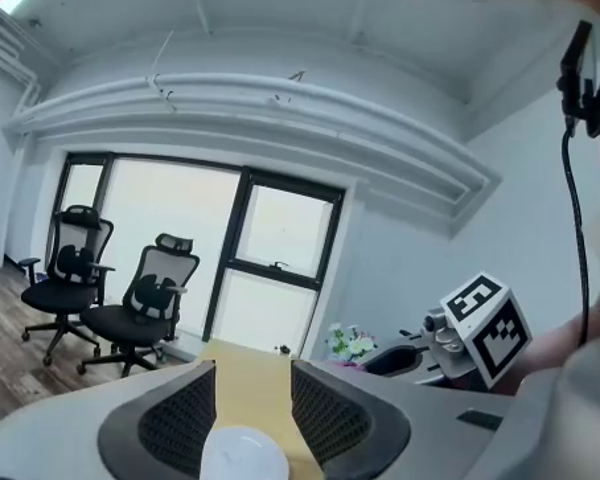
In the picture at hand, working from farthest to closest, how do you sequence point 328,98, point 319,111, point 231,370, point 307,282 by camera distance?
point 307,282, point 319,111, point 328,98, point 231,370

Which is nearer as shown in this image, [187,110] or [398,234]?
[187,110]

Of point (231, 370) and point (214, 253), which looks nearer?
point (231, 370)

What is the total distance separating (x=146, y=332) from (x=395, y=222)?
198.6cm

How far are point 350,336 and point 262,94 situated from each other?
1.445 m

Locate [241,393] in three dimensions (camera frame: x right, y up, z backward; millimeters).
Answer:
(-122, -357, -372)

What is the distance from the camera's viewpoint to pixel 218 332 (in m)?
1.679

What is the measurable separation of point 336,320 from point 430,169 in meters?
1.462

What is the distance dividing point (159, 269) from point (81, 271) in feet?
2.327

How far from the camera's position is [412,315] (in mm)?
1650

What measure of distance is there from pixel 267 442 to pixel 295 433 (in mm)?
72

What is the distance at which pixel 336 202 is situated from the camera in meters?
1.886

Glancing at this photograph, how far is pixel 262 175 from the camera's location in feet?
5.932

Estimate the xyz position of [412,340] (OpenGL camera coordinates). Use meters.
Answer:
(0.141, -0.115, -0.217)

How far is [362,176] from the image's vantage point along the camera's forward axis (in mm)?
1671

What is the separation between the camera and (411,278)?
167.5cm

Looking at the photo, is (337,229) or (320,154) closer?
(320,154)

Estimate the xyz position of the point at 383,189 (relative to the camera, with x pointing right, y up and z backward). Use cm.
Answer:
(71.4, 42.7, -170.2)

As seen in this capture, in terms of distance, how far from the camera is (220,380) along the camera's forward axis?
15.33 inches

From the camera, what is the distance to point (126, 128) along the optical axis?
1405mm

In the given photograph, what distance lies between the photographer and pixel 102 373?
0.740 meters

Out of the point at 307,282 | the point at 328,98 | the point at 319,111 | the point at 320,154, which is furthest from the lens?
the point at 307,282

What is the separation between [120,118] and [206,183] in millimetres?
1177
